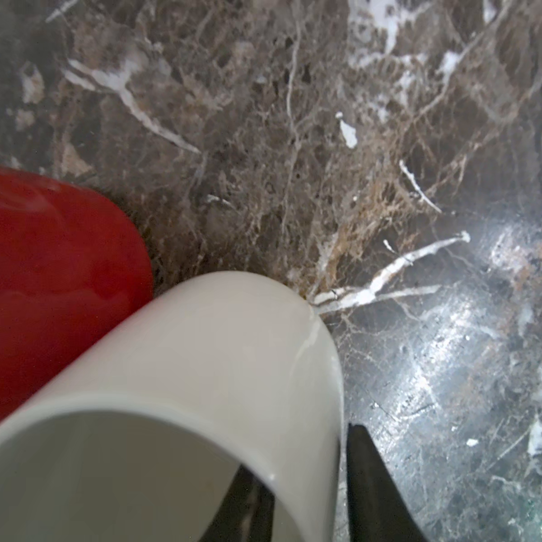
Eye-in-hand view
**If the gripper were to line up with the red mug located at [21, 258], would it shift left or right? Answer in a sentence.**
Relative to the gripper, the red mug located at [21, 258] is on the left.

**vertical offset of the red mug located at [21, 258] from the tool axis in the gripper's own frame (metres)? Answer in a sentence.**
The gripper's vertical error to the red mug located at [21, 258], expressed in its own frame, is 0.05 m up.

